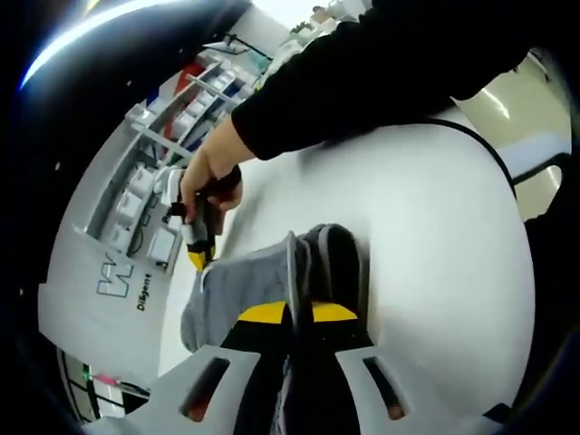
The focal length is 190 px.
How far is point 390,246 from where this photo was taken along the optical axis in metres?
0.12

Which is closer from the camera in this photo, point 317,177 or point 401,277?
point 401,277

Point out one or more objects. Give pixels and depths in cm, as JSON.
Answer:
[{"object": "grey towel", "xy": [245, 281], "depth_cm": 18.8}]

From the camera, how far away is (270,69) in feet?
3.54

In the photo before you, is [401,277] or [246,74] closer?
[401,277]

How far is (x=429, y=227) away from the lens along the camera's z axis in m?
0.10

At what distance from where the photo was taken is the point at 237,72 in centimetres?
348.4

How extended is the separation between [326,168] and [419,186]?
111 millimetres

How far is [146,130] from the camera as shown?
5.713ft

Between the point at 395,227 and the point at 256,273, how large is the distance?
0.13 metres

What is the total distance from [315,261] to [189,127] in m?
2.97

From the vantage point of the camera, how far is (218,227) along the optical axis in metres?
0.34

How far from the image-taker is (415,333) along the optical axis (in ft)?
0.26

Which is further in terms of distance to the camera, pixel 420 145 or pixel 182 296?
pixel 182 296

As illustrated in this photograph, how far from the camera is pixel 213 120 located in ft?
10.98

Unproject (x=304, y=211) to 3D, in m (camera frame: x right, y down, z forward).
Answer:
(0.013, -0.006, 0.203)

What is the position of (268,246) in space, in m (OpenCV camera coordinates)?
(-0.029, 0.035, 0.230)

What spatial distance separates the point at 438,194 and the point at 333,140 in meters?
0.15
